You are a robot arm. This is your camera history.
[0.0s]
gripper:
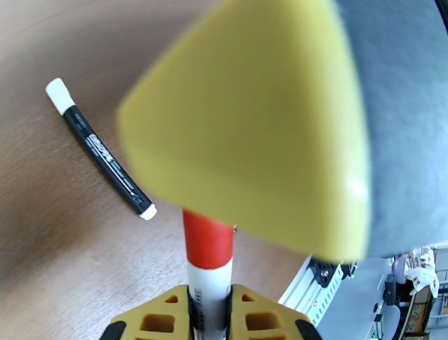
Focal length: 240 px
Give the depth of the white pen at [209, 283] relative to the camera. around 2.7 inches
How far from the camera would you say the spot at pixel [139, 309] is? around 2.7 inches
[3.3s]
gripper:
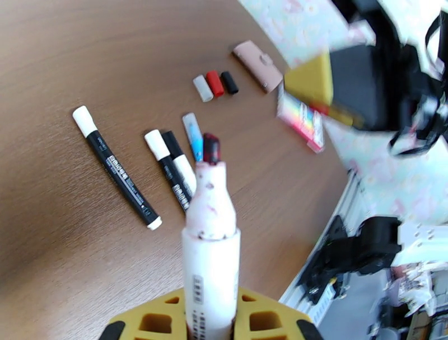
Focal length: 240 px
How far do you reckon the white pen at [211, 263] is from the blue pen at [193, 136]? around 9.2 inches
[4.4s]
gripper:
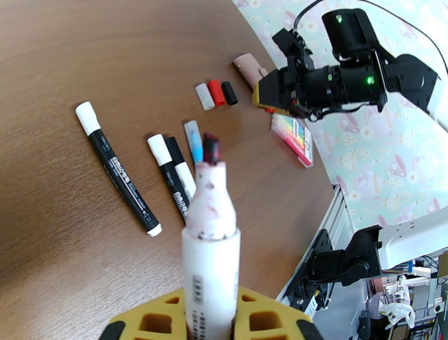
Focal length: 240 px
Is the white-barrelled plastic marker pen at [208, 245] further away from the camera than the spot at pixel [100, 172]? no
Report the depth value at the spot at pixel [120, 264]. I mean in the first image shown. around 6.8 inches
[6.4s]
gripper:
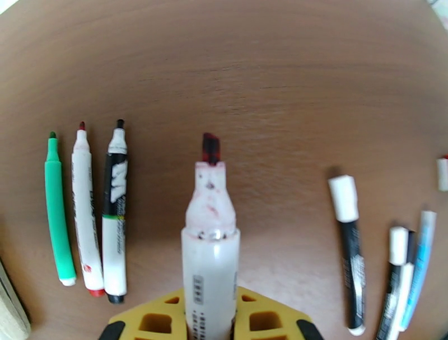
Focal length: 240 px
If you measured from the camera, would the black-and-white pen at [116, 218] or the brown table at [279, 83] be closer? the black-and-white pen
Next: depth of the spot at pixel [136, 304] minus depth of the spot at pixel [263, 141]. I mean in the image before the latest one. around -8.0 inches
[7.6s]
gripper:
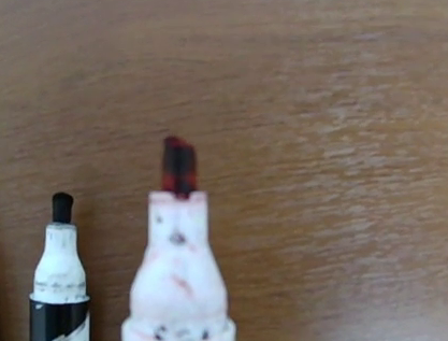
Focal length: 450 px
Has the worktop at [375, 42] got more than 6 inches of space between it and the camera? no
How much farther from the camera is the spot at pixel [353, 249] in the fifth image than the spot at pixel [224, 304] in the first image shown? 1.3 inches
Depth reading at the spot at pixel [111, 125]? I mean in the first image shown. around 7.4 inches
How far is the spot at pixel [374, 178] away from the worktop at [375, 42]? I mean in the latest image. around 1.5 inches
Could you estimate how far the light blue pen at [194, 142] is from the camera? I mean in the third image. around 10.9 inches
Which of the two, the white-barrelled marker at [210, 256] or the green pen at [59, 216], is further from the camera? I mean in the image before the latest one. the green pen
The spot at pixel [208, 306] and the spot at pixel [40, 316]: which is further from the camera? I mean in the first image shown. the spot at pixel [40, 316]
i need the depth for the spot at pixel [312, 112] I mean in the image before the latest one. around 6.5 inches
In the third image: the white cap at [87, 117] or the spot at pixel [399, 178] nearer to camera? the white cap at [87, 117]
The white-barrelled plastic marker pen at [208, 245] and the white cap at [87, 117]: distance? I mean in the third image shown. around 7.6 inches
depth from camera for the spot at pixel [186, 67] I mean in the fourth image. around 6.6 inches
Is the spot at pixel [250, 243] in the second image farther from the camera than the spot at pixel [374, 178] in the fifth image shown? yes
